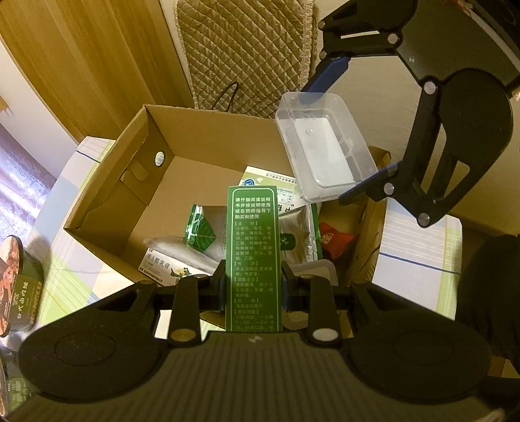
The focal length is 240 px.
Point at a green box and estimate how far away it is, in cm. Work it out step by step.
Location: (253, 271)
Edges: (226, 259), (280, 259)
Size in pixels = 280 - 226 = 54 px
Physical size ≈ 2.9 cm
Depth = focal length · physical size / size in pixels = 240 · 2.9 / 54 = 12.9 cm
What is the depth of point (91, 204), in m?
0.263
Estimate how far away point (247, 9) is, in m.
0.485
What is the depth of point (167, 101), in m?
0.789
